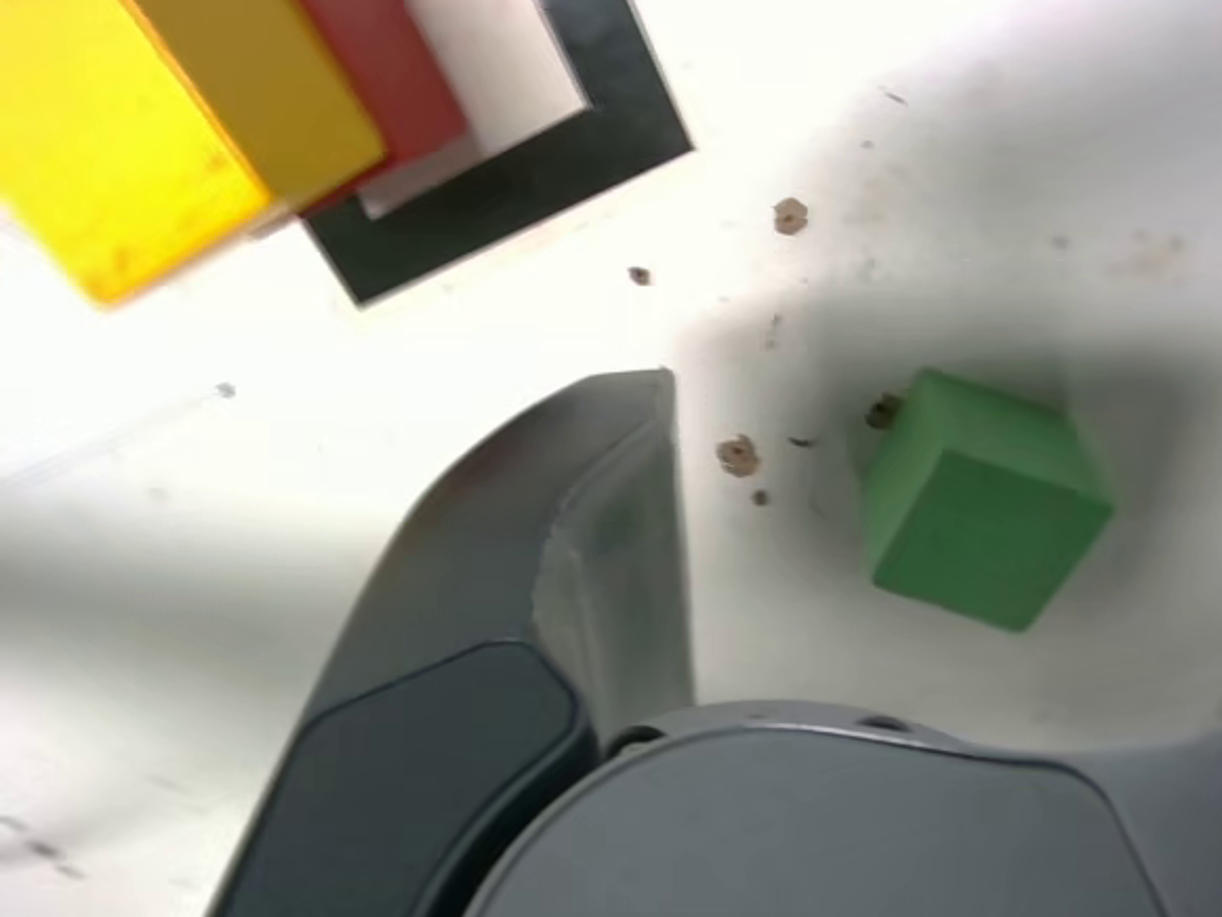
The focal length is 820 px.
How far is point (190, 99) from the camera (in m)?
0.116
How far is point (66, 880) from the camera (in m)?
0.395
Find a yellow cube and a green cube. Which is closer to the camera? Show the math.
Yellow cube: pixel (156, 97), depth ≈ 11.6 cm
Green cube: pixel (983, 503), depth ≈ 17.4 cm
Depths: 11.6 < 17.4
Closer: yellow cube
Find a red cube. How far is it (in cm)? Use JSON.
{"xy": [379, 45], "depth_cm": 16.0}
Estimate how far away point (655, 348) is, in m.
0.210
